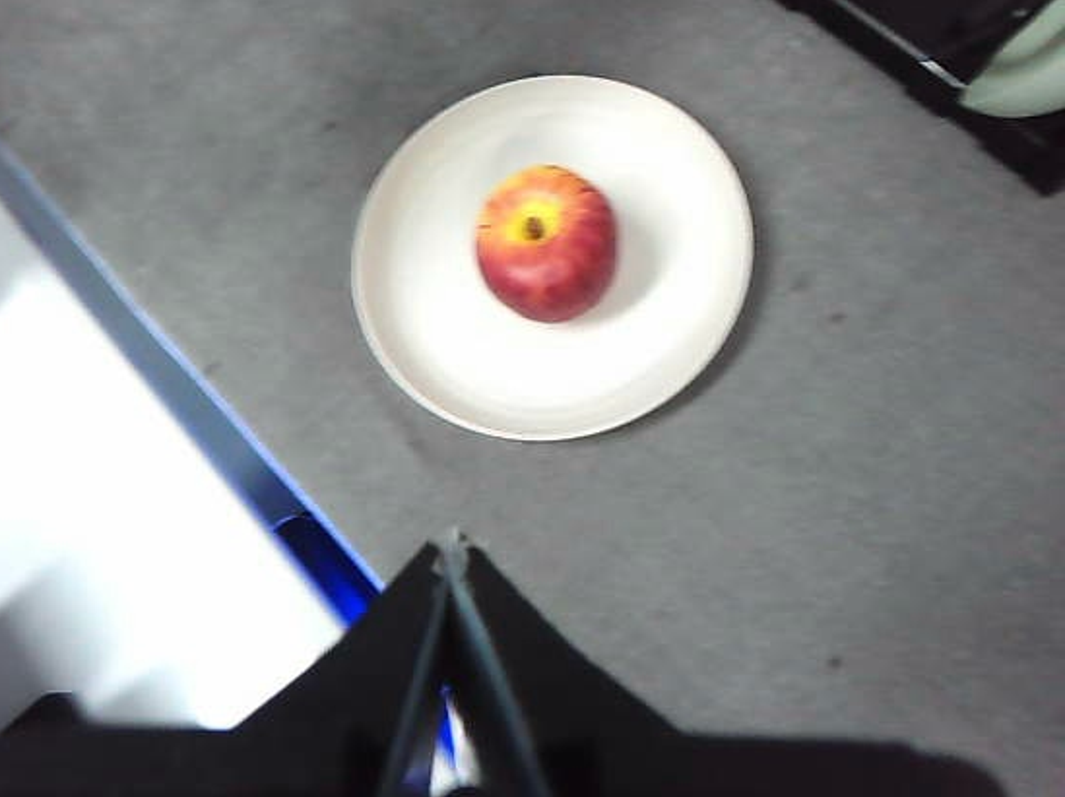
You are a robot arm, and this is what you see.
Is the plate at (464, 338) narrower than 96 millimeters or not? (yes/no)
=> No.
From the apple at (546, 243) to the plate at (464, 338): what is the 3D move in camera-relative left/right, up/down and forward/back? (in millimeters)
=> 37 to the left, 41 down, 55 forward
